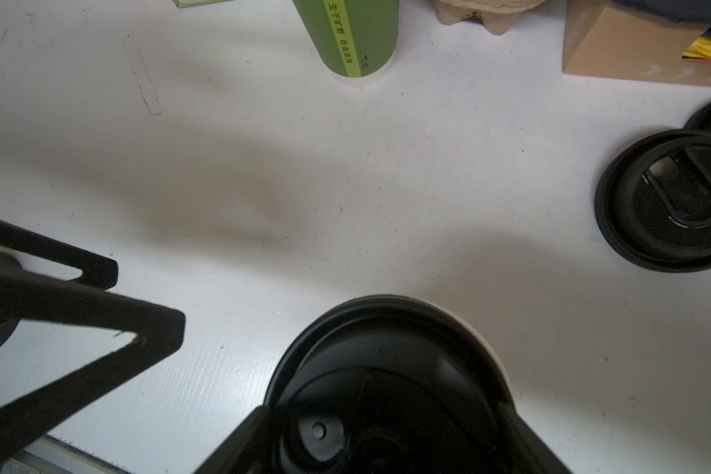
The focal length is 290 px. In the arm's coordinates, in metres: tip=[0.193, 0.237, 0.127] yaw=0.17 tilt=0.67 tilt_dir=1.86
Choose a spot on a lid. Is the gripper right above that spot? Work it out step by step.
Lid: pixel (389, 345)
Where the gripper would land: (379, 421)
Gap right in the picture ≈ 0.004 m
Gap up in the picture ≈ 0.024 m
Picture right, in the arm's axes = (cos(yaw), sin(yaw)) = (cos(0.17), sin(0.17)) = (0.986, 0.169)
Picture up, in the arm's axes = (-sin(yaw), cos(yaw)) = (-0.169, 0.986)
Move = gap right × picture right + gap up × picture up = 0.004 × (0.986, 0.169) + 0.024 × (-0.169, 0.986) = (0.000, 0.024) m
New position = tip + move = (0.193, 0.237) + (0.000, 0.024) = (0.193, 0.261) m
Length of the move = √(0.000² + 0.024²) = 0.024 m
Lined up (within 0.02 m)? 0.024 ≥ 0.02, so no
